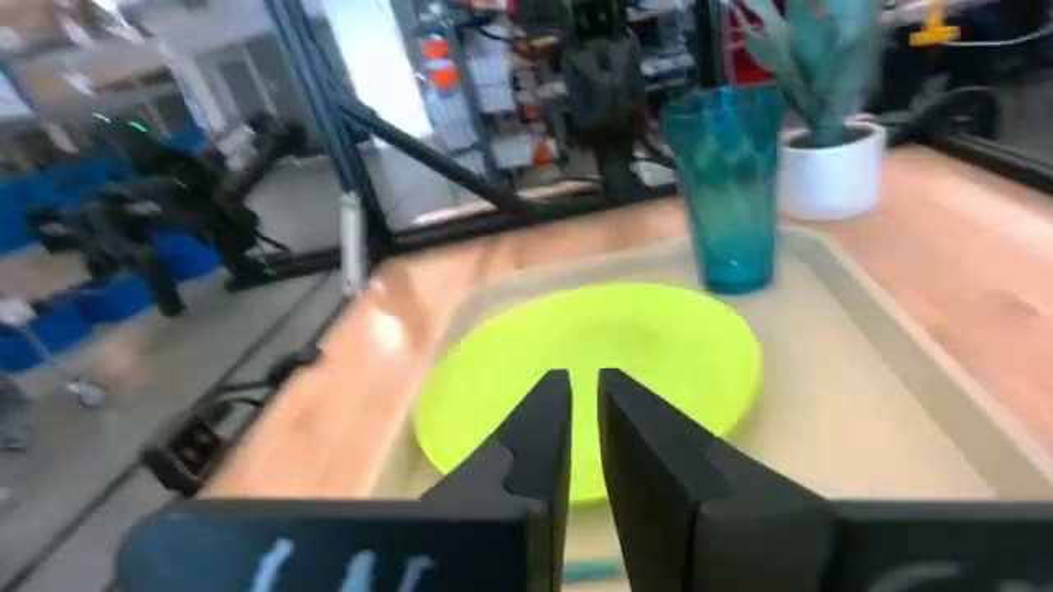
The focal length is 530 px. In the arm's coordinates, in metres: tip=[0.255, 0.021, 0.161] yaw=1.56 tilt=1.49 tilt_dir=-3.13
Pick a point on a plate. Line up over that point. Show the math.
Plate: at (660, 356)
Spot straight below the gripper: below the picture
Gap right in the picture ≈ 0.040 m
Gap up in the picture ≈ 0.227 m
Picture right, in the arm's axes = (cos(yaw), sin(yaw)) = (cos(1.56), sin(1.56)) = (0.011, 1.000)
Picture up, in the arm's axes = (-sin(yaw), cos(yaw)) = (-1.000, 0.011)
Move = gap right × picture right + gap up × picture up = 0.040 × (0.011, 1.000) + 0.227 × (-1.000, 0.011) = (-0.227, 0.042) m
Target = tip + move = (0.255, 0.021) + (-0.227, 0.042) = (0.028, 0.063) m
Length of the move = √((-0.227)² + 0.042²) = 0.231 m
Lined up to begin with (within 0.02 m)? 0.231 ≥ 0.02, so no
